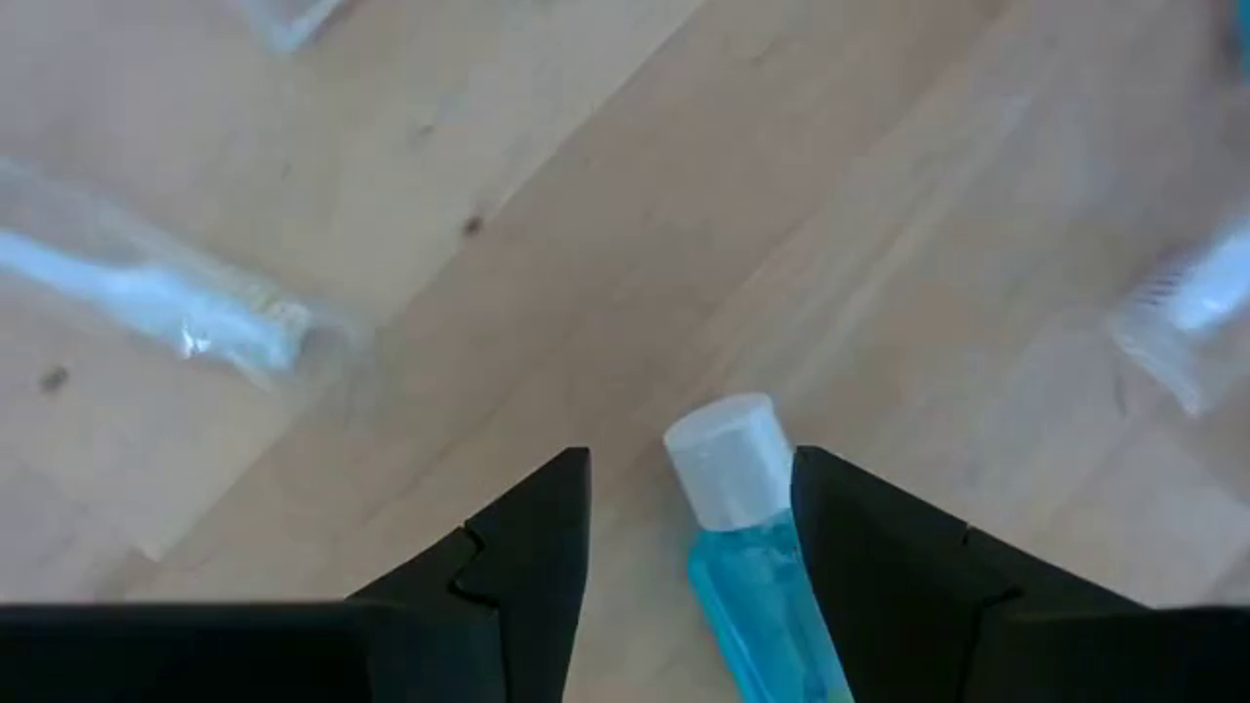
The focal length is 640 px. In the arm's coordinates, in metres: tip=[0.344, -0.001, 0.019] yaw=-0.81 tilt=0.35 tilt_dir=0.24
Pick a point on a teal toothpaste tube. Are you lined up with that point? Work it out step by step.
Teal toothpaste tube: at (752, 547)
Where the gripper would land: (665, 449)
Offset right in the image ≈ 0.015 m
Offset up in the image ≈ -0.019 m
Image right, in the arm's axes = (cos(yaw), sin(yaw)) = (cos(-0.81), sin(-0.81)) = (0.689, -0.724)
Image up, in the arm's axes = (-sin(yaw), cos(yaw)) = (0.724, 0.689)
Move = offset right * image right + offset up * image up = 0.015 * (0.689, -0.724) + (-0.019) * (0.724, 0.689) = (-0.003, -0.024) m
Target = tip + move = (0.344, -0.001) + (-0.003, -0.024) = (0.341, -0.025) m
Distance to move = sqrt((-0.003)^2 + (-0.024)^2) = 0.024 m
Lined up (within 0.02 m)? 0.024 >= 0.02, so no
